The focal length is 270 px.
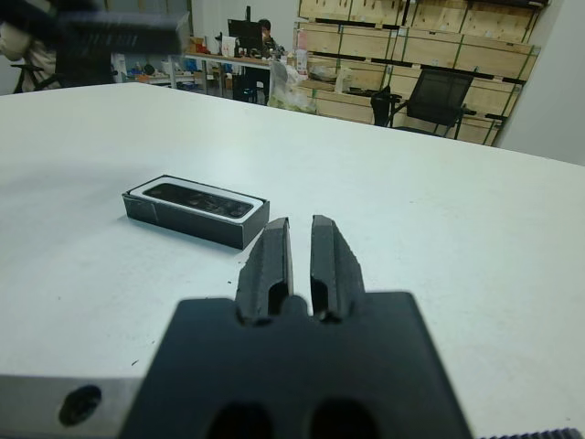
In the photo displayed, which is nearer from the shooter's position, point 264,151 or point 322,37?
point 264,151

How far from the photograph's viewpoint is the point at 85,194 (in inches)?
10.14

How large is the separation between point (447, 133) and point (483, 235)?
219.4cm

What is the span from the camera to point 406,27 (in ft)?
7.11

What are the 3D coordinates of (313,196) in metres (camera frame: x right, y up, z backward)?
(0.013, 0.044, -0.306)

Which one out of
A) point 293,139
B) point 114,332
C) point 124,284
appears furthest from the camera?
point 293,139

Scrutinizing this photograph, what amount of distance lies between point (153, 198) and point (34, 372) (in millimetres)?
138

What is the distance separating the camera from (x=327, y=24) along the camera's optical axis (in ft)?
7.77

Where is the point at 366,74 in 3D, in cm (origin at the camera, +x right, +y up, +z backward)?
(57.6, 143.2, -242.0)

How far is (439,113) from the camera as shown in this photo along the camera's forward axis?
2029 millimetres

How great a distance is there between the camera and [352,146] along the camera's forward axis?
49.1cm

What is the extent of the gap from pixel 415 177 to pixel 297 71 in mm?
2708

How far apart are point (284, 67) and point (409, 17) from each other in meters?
1.16

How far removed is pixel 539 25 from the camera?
1.92 metres

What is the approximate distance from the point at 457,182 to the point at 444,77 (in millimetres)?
2087

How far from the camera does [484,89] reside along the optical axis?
2.13 metres

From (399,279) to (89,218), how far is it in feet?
0.85

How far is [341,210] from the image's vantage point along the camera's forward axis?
28.5 cm

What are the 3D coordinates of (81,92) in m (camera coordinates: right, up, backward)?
(-0.537, 0.347, -0.651)

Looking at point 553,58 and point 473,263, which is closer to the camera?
point 473,263

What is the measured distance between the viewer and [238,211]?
21.8cm

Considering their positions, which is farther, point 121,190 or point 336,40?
point 336,40

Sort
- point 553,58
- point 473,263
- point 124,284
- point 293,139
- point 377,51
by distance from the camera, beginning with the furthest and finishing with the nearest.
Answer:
1. point 377,51
2. point 553,58
3. point 293,139
4. point 473,263
5. point 124,284
